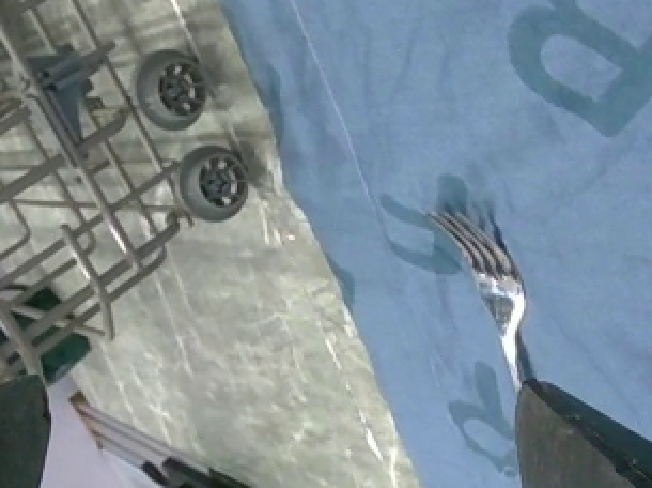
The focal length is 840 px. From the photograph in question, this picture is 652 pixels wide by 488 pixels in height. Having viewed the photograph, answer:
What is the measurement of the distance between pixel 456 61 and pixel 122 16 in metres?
0.20

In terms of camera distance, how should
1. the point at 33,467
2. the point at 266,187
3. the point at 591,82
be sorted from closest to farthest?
the point at 33,467, the point at 591,82, the point at 266,187

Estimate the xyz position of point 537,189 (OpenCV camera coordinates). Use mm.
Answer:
(69, -18, 279)

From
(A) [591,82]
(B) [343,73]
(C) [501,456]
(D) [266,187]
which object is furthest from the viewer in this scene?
(D) [266,187]

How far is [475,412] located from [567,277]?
0.348ft

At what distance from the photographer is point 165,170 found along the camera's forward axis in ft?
1.28

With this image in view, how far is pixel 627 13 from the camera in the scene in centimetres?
22.4

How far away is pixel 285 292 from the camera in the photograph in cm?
44.7

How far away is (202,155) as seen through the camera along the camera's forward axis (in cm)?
39.2

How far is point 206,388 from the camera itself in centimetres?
61.7

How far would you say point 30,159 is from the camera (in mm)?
596

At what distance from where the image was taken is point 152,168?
1.547 feet

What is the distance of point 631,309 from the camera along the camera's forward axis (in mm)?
276

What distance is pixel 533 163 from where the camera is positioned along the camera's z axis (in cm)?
27.3

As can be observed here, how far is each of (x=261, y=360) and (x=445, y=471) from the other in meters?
0.14

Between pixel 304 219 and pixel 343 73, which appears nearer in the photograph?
pixel 343 73

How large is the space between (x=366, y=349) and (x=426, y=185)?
12.7 centimetres

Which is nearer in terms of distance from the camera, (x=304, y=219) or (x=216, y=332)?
(x=304, y=219)

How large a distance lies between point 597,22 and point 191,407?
506 mm

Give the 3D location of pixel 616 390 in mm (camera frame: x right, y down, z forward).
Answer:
(104, 53, 300)

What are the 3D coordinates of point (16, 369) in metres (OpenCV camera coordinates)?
(-0.125, 0.051, 0.334)

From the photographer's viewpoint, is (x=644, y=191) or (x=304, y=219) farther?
(x=304, y=219)

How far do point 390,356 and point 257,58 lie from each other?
152mm
